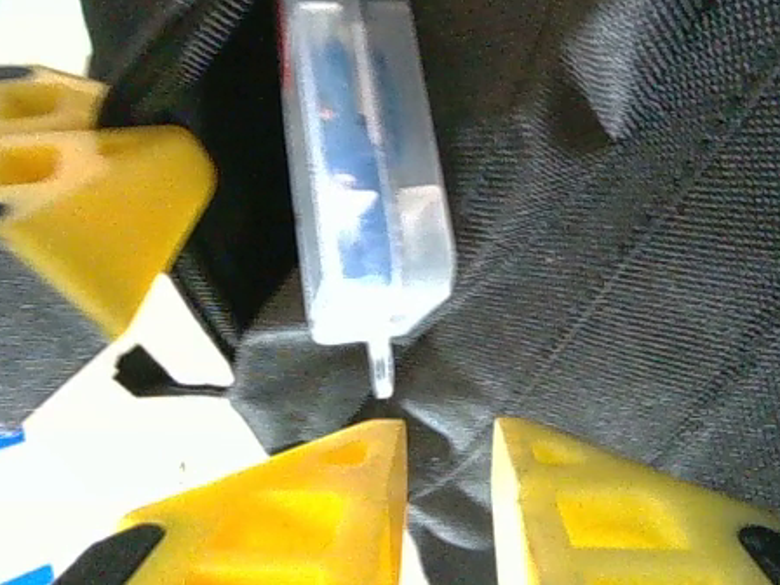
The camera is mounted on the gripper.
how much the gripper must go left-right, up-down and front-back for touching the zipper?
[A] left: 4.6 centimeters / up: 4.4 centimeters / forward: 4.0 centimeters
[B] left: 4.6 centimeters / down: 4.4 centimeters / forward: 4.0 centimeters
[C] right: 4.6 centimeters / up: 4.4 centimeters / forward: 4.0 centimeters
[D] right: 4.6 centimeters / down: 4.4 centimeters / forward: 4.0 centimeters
[A]

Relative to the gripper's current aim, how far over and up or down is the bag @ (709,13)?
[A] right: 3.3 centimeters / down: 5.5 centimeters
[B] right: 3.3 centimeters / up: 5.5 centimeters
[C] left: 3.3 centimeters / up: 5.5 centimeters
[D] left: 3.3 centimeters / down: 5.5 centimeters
[B]

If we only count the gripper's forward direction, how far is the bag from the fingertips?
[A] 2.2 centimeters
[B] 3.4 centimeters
[A]

